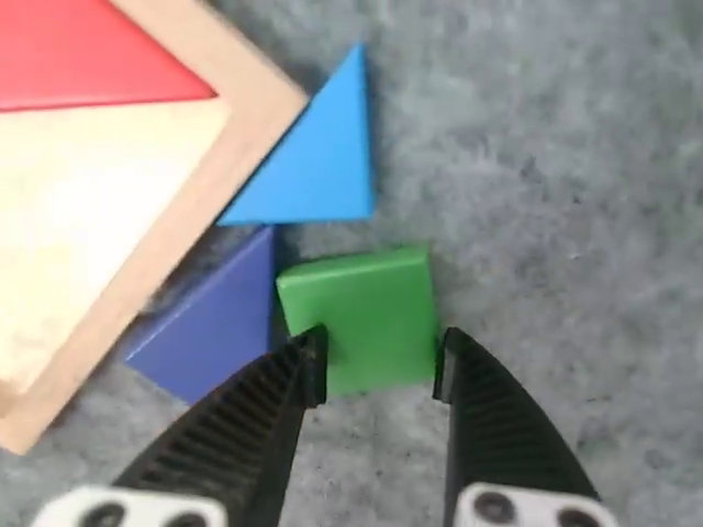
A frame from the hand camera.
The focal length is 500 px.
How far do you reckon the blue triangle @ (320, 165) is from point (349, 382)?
Around 0.056 meters, point to point.
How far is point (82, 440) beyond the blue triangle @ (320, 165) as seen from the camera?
Estimated 0.042 meters.
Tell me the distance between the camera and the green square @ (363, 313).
The green square @ (363, 313) sits about 0.116 meters away.
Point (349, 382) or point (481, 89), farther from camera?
Point (349, 382) is farther.
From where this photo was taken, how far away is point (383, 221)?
Approximately 0.114 meters.
